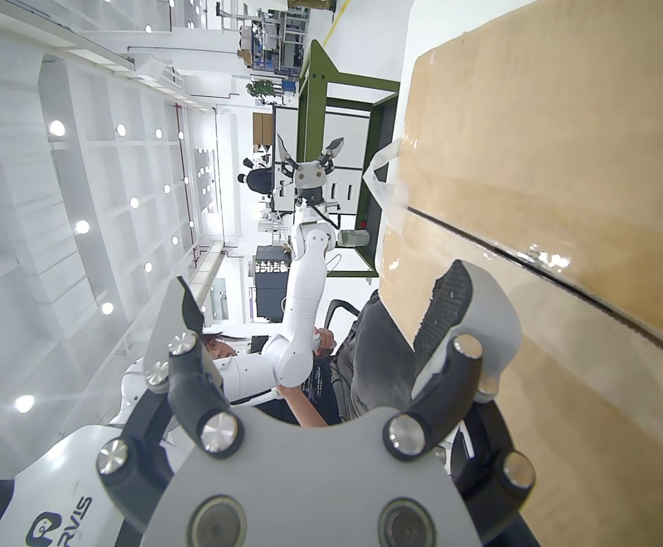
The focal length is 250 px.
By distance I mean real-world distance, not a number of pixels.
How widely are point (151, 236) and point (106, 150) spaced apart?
1.909m

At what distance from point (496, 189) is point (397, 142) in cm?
12.9

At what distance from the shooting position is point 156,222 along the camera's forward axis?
5.670 meters

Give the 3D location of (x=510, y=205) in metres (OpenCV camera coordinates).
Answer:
(0.099, -0.030, 0.122)

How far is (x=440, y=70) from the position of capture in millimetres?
165

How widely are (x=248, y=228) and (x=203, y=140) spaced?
2.446 metres

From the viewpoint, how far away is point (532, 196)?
0.361ft

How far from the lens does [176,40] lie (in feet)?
14.434

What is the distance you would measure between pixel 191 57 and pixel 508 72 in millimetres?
6512

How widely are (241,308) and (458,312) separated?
23.462 feet

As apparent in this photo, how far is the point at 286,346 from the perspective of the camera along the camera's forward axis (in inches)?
22.34

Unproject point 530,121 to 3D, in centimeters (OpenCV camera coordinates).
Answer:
(9.9, -6.7, 10.7)

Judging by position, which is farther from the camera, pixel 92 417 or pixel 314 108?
pixel 92 417

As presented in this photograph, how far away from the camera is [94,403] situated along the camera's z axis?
3.967 m

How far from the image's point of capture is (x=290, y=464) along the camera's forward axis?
2.02 inches

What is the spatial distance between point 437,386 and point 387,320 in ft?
2.102

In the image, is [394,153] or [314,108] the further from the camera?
[314,108]

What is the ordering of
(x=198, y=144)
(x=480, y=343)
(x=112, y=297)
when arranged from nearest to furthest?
1. (x=480, y=343)
2. (x=112, y=297)
3. (x=198, y=144)

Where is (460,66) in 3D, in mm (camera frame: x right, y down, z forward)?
(89, -126, 146)

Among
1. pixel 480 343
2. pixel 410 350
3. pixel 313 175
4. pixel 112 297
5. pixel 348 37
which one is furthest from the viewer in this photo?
pixel 112 297

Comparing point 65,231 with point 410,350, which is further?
point 65,231

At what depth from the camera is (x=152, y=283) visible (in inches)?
221.38

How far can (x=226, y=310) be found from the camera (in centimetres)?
666.7
